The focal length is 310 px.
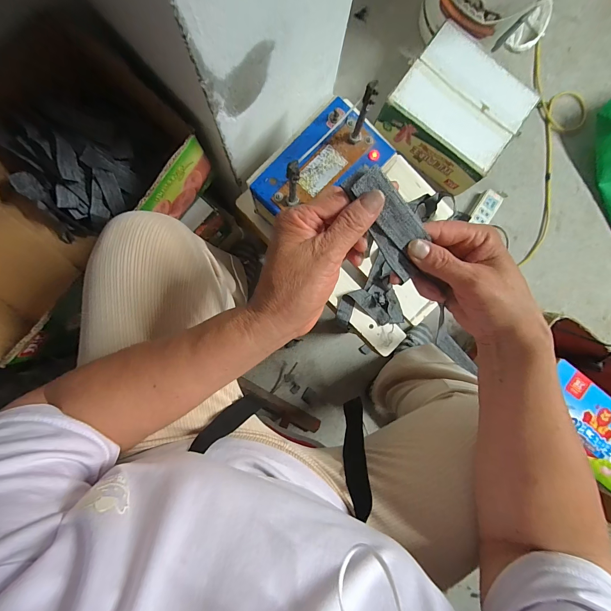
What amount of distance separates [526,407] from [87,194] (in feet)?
1.97

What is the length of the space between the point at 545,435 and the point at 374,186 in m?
0.25

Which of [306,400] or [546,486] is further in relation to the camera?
[306,400]

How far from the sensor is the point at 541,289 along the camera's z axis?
83.2cm

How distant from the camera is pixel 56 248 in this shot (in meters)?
0.49

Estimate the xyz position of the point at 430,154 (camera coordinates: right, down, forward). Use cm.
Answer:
(31.4, -37.9, 76.2)

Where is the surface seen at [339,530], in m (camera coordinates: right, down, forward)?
(0.026, 0.172, 0.234)

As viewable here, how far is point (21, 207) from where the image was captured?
48.2 cm

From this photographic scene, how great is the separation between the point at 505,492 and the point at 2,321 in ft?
2.17

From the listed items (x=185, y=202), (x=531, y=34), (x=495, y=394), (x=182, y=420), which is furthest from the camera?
(x=531, y=34)

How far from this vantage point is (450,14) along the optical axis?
736 millimetres

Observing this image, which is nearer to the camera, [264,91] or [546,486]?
[546,486]

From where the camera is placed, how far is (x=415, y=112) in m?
0.71

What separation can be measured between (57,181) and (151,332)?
0.31m

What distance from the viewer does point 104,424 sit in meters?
0.23

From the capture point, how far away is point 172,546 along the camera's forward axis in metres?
0.17

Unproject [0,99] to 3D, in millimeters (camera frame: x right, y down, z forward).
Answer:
(-389, -263, 393)

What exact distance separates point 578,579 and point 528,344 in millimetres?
179

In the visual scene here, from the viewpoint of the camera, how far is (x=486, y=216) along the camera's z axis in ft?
2.62

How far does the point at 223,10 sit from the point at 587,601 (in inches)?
21.11

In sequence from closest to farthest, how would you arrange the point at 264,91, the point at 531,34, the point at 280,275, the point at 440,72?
the point at 280,275 < the point at 264,91 < the point at 440,72 < the point at 531,34

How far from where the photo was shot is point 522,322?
0.25 metres

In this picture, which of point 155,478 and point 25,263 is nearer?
point 155,478
